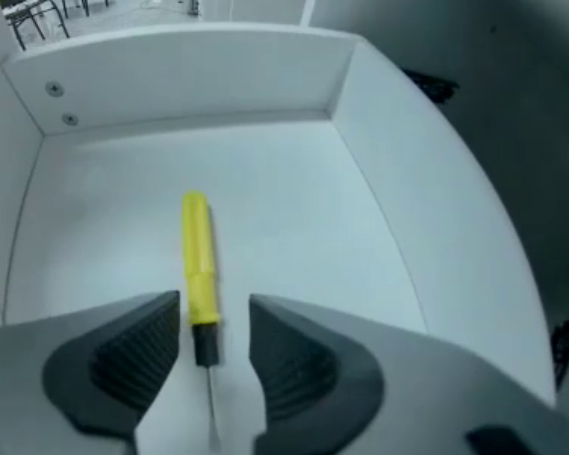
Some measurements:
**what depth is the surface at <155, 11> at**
1271 millimetres

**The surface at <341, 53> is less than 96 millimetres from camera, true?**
no

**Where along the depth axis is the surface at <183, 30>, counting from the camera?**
101 millimetres

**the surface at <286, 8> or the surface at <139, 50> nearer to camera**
the surface at <139, 50>

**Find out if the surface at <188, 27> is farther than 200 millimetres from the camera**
no

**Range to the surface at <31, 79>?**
74 millimetres

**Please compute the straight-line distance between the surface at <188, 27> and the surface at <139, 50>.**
36 millimetres

